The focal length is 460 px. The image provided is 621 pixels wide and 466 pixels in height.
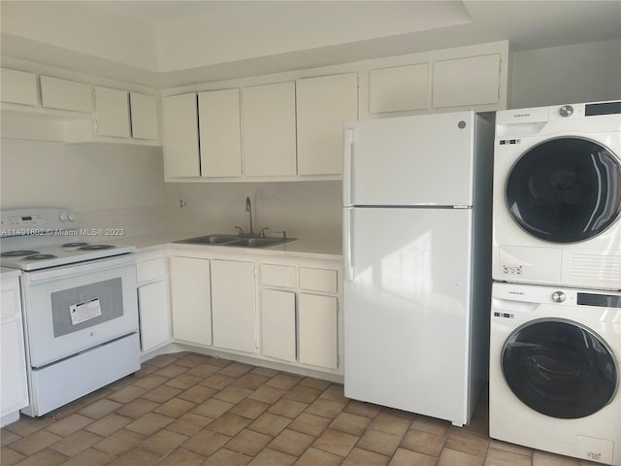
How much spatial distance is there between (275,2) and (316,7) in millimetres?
259

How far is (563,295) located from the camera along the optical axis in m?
2.17

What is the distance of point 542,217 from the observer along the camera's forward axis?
2.20 meters

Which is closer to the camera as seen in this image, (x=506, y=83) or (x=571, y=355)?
(x=571, y=355)

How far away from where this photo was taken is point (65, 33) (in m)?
2.70

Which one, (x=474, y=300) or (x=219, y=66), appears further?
(x=219, y=66)

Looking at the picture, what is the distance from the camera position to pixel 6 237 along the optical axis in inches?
120

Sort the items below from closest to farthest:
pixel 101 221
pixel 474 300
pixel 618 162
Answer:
pixel 618 162, pixel 474 300, pixel 101 221

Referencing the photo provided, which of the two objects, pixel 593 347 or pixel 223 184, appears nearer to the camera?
pixel 593 347

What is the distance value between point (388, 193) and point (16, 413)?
98.8 inches

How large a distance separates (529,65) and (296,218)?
6.50ft

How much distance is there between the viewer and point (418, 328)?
2.51 meters

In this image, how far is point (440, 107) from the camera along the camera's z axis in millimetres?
2832

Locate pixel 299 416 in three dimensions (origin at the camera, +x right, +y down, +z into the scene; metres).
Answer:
(-0.07, 1.09, 2.69)

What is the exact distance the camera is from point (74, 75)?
322 cm

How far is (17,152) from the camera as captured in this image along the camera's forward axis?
320 centimetres

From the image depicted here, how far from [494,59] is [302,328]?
81.4 inches

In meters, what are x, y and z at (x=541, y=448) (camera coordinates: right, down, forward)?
(1.15, 1.07, 2.27)

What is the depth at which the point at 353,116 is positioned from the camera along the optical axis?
10.1 feet

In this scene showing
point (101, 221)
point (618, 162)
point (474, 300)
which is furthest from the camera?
point (101, 221)

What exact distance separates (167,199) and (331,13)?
8.08 ft

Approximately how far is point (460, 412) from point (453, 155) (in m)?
1.37

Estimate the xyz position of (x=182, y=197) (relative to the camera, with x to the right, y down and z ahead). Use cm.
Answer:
(-121, -34, 432)
